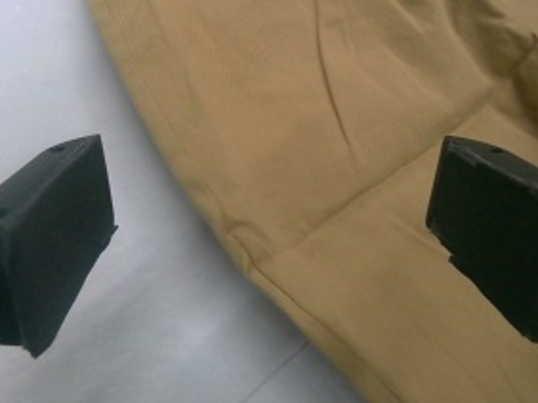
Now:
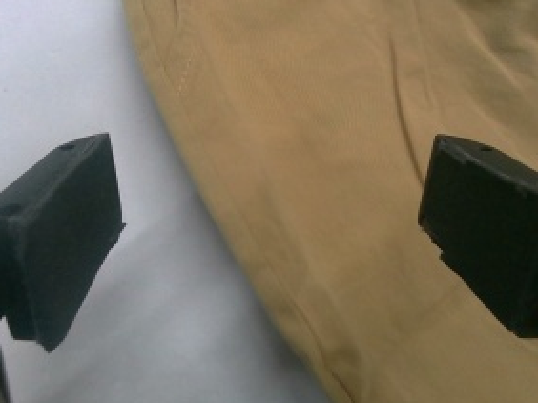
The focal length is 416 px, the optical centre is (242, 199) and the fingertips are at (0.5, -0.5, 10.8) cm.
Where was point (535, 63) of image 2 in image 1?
[435, 12]
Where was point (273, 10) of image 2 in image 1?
out of view
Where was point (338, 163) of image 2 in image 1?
[264, 94]
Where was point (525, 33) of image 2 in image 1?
out of view
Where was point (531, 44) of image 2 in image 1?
out of view
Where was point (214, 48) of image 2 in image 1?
[160, 4]
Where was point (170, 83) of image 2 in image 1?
[128, 47]
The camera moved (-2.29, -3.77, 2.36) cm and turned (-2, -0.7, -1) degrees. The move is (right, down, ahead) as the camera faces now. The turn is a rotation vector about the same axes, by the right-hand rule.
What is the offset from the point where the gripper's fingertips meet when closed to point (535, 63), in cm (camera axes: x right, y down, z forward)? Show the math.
Match in image 1: (435, 12)
Lens distortion: small
Without the rotation = (435, 12) rotated by (2, 0.7, 1) degrees = (448, -3)
Parallax in x = 448 - 535 = -87 px
Pixels from centre = 448 - 242 = 206 px
Depth = (focal length × move right - pixels from centre × move ahead) / parallax = (416 × (-2.29) - 206 × 2.36) / (-87) = (-952.64 - 486.16) / (-87) = -1438.8 / (-87) = 16.5 cm
Right of the camera = (x - centre x) × depth / focal length = (535 - 242) × 16.5 / 416 = 11.6 cm
Down from the camera = (y - centre y) × depth / focal length = (63 - 199) × 16.5 / 416 = -5.4 cm
From the fingertips = (right, down, depth) - fingertips = (11.6, -5.4, 16.5) - (0.5, -0.5, 10.8) = (11.1, -4.9, 5.7) cm
Between the fingers? no
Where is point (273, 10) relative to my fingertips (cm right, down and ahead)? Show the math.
Match in image 1: out of view, so can't triangulate
Estimated depth ≈ 17.2 cm
Right of the camera = (x - centre x) × depth / focal length = (273 - 242) × 17.2 / 416 = 1.3 cm
Down from the camera = (y - centre y) × depth / focal length = (10 - 199) × 17.2 / 416 = -7.8 cm
From the fingertips = (right, down, depth) - fingertips = (1.3, -7.8, 17.2) - (0.5, -0.5, 10.8) = (0.8, -7.3, 6.4) cm
Between the fingers? no
